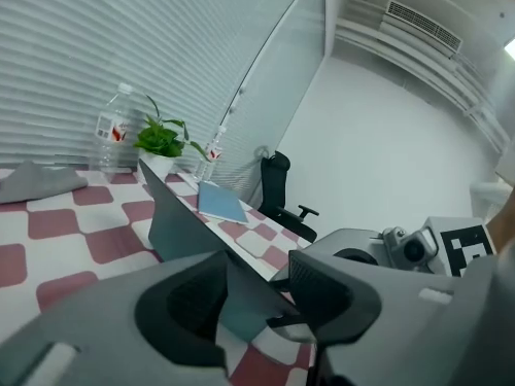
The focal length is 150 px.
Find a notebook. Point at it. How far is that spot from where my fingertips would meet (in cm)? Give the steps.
Where the fingertips would meet: pixel (270, 247), depth: about 11.0 cm
Notebook: pixel (220, 204), depth: about 47.8 cm
Ahead = object depth - fingertip depth = 47.8 - 11.0 = 36.8 cm
Right of the fingertips: about -13.1 cm
Down from the fingertips: about 3.5 cm
Total distance = sqrt(ahead^2 + right^2 + down^2) = sqrt(36.8^2 + (-13.1)^2 + 3.5^2) = 39.2 cm
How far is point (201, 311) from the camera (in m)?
0.073
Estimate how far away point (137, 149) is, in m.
0.408
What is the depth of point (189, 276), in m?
0.068
